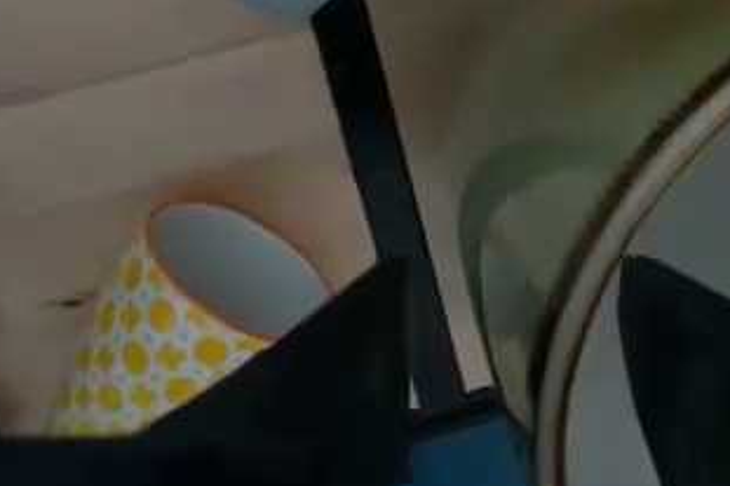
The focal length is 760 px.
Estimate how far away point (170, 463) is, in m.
0.04
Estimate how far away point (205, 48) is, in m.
0.32
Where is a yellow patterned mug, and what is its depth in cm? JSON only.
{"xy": [233, 264], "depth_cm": 35.1}
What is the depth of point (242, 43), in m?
0.32
